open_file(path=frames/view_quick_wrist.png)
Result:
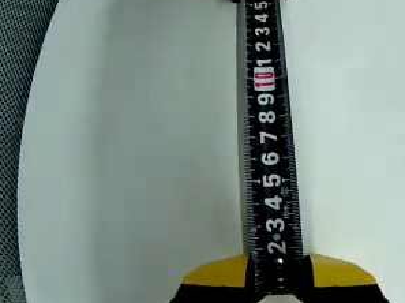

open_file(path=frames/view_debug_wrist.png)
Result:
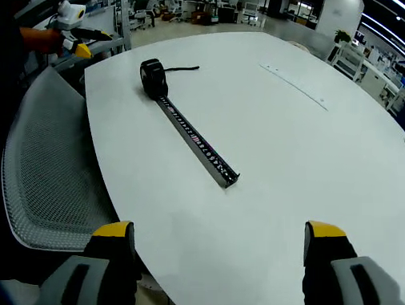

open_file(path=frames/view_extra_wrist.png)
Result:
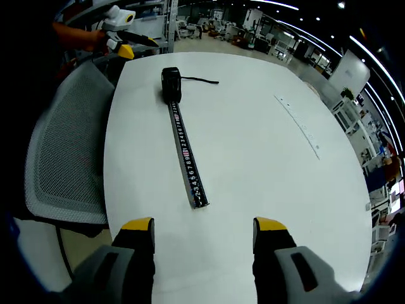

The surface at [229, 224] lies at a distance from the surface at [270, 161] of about 6.8 inches.
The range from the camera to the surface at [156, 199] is 8.4 inches.
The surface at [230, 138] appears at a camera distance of 11.7 inches.
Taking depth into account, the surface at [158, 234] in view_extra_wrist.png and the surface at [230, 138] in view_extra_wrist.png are 9.6 inches apart.
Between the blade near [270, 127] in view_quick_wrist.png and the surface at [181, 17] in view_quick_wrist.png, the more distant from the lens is the surface at [181, 17] in view_quick_wrist.png.
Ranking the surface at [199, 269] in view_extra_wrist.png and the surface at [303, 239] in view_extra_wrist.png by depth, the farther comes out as the surface at [303, 239] in view_extra_wrist.png.
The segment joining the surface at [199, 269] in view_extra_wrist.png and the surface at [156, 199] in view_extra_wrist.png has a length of 5.7 inches.
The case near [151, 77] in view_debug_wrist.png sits 13.3 inches from the camera.
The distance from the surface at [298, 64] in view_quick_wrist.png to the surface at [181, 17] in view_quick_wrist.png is 3.2 inches.
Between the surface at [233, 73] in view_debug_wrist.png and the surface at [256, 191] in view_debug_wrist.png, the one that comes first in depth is the surface at [256, 191] in view_debug_wrist.png.
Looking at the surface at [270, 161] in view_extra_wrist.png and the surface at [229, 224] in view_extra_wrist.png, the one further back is the surface at [270, 161] in view_extra_wrist.png.
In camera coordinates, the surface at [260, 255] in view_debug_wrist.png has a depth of 7.7 inches.
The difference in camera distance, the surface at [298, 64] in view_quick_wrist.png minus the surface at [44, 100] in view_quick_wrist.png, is -1.9 inches.
